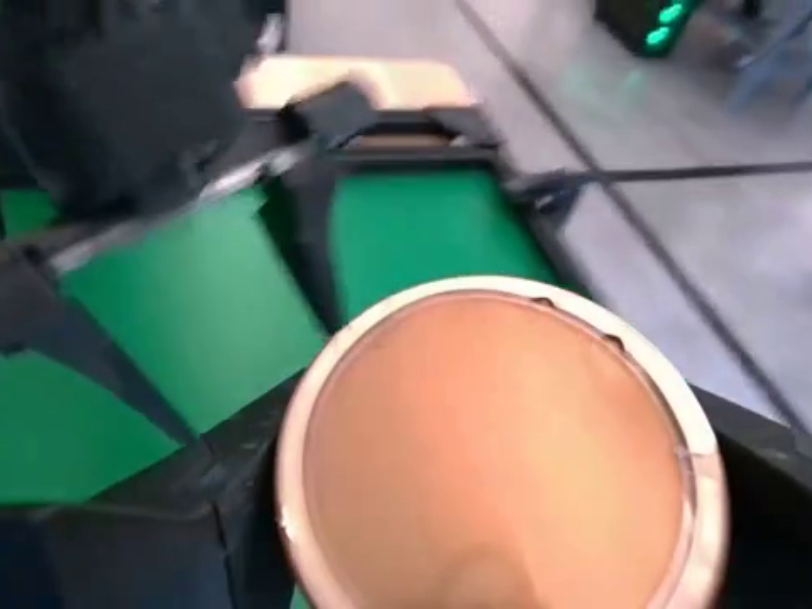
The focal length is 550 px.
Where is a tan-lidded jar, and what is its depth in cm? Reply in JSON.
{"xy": [501, 472], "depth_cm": 8.0}
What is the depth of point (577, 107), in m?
2.516
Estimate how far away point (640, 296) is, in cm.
177.2
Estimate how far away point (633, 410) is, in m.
0.082
